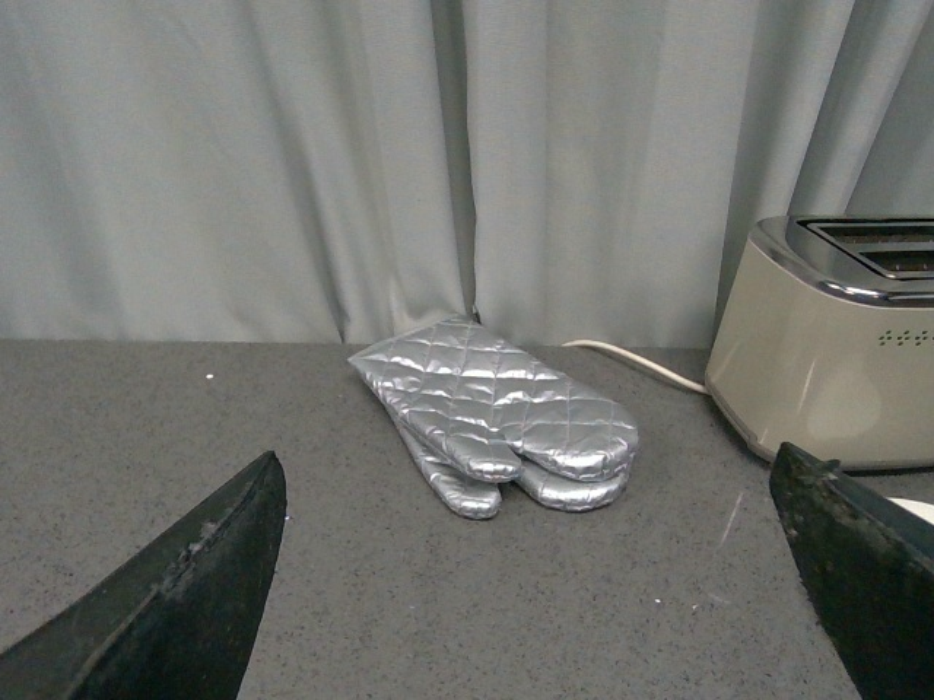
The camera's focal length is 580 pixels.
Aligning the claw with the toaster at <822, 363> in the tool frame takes 10.3 inches to the right and 6.2 inches down.
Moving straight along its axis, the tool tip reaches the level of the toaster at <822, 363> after 11.8 inches.
